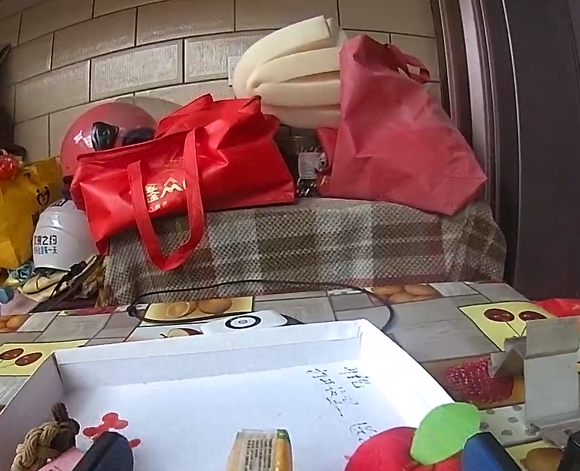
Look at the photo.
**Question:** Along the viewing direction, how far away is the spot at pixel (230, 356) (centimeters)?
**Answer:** Somewhere near 33.0 cm.

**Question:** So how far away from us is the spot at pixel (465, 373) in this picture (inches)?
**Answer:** The depth is 12.4 in.

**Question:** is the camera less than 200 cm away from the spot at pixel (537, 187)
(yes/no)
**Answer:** yes

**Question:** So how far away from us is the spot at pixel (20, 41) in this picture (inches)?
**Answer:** About 35.6 in from the camera.

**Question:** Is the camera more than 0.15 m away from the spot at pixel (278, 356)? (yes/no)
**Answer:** yes

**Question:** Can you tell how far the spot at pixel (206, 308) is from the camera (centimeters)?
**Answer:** Close to 52.6 cm.

